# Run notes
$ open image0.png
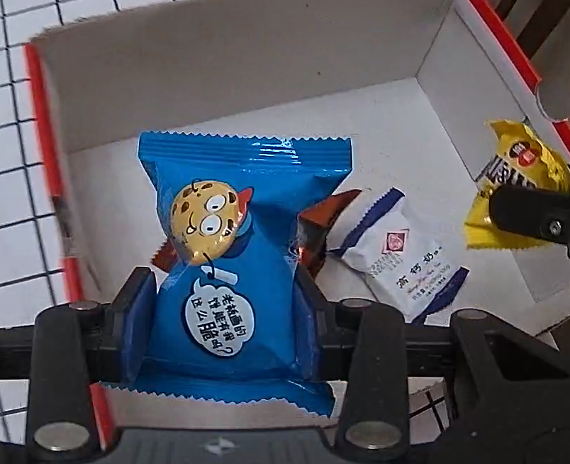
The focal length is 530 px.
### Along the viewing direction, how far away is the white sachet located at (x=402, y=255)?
Close to 31.7 cm.

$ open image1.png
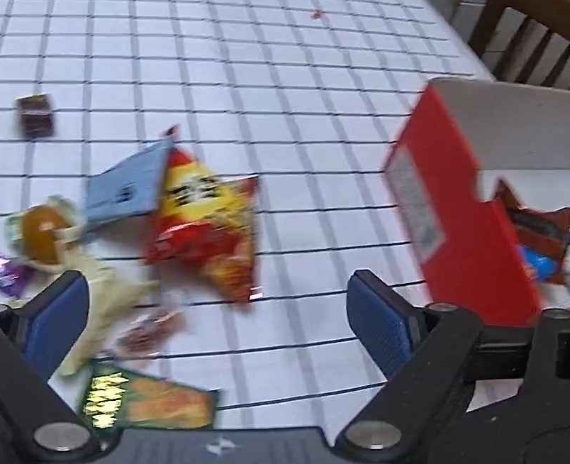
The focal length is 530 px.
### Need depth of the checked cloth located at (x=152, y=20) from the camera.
53.5 cm.

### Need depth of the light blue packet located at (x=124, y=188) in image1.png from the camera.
Somewhere near 35.2 cm.

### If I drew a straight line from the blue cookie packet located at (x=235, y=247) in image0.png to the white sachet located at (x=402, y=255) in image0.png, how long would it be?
My estimate is 20.6 cm.

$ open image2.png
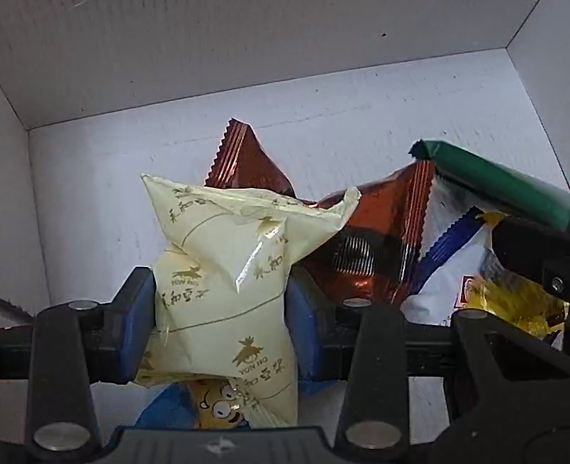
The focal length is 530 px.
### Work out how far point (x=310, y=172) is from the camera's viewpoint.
24.5 cm.

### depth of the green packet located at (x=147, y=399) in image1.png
About 30.2 cm from the camera.

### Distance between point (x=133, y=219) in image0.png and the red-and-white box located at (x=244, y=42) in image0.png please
About 12.7 cm apart.

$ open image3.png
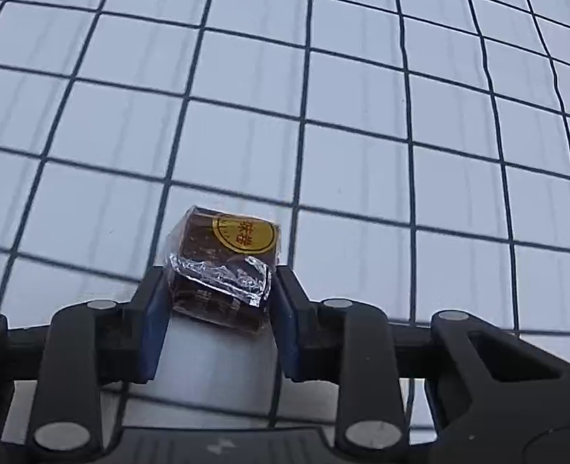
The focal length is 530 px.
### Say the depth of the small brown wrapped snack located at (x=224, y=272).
Approximately 14.2 cm.

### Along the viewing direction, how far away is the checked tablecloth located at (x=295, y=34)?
The camera is 22.7 cm from the checked tablecloth located at (x=295, y=34).

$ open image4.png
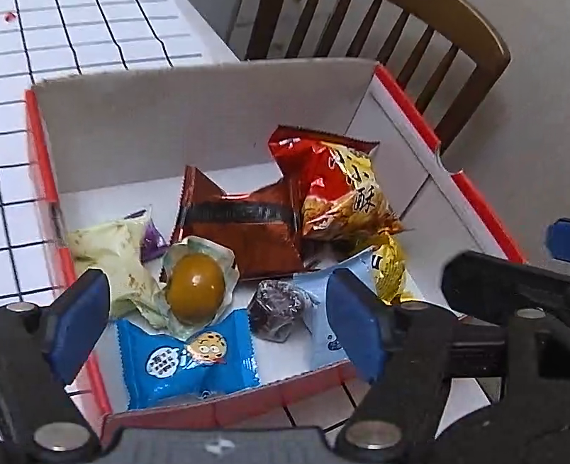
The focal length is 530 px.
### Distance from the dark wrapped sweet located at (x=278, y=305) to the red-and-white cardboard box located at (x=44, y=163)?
Looks like 17.0 cm.

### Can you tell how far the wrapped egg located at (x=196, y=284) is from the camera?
Maybe 33.5 cm.

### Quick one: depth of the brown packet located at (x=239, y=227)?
Approximately 35.6 cm.

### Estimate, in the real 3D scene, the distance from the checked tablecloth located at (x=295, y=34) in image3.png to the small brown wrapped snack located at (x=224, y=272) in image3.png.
Estimated: 13.2 cm.

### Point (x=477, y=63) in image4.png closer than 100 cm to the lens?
Yes

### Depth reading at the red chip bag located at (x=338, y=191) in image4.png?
36.5 cm or so.

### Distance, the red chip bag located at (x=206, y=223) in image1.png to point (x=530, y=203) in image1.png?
About 36.0 cm, straight-line.

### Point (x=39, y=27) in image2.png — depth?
It's roughly 17.0 cm from the lens.

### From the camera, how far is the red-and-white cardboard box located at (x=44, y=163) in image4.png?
Estimated at 26.4 cm.

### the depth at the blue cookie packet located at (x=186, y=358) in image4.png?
Approximately 29.4 cm.

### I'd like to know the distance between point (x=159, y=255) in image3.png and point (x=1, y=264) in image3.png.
Somewhere around 5.5 cm.

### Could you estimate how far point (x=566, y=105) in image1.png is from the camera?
Around 47.2 cm.

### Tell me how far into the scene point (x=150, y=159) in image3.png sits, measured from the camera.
Approximately 19.0 cm.

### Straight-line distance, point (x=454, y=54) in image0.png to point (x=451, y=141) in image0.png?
It's about 6.7 cm.

